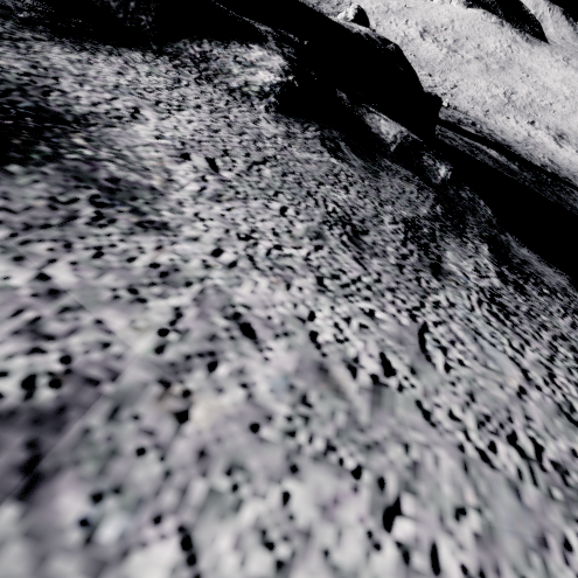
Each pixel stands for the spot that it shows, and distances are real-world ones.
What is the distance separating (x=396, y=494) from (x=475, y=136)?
22.4 m

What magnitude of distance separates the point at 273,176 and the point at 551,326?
4.10 ft

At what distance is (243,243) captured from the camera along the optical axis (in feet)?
3.69

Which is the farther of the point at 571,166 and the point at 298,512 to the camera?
the point at 571,166

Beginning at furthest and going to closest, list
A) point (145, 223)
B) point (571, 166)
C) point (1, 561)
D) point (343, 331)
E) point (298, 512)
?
point (571, 166), point (145, 223), point (343, 331), point (298, 512), point (1, 561)

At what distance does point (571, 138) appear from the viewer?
3390 centimetres

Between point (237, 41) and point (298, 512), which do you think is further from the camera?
point (237, 41)

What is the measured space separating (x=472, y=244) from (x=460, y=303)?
720mm

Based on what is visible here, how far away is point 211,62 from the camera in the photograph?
2474mm

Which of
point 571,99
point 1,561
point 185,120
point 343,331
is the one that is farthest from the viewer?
point 571,99

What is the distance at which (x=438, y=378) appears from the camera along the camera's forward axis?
2.93ft

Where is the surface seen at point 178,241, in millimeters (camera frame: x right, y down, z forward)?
(-292, -126, 1041)

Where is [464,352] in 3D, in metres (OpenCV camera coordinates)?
(0.50, 0.18, 1.02)

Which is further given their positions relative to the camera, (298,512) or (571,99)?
(571,99)

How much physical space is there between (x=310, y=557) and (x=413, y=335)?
643 mm

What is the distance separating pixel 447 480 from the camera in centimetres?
67

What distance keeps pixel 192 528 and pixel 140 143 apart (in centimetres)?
134

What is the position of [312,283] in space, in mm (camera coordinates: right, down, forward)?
(72, -15, 1070)

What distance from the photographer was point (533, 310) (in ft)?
4.66

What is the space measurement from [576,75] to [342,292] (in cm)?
7044

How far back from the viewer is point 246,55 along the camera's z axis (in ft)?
8.80

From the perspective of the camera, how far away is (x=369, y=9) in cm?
5933

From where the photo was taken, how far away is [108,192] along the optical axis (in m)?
1.12
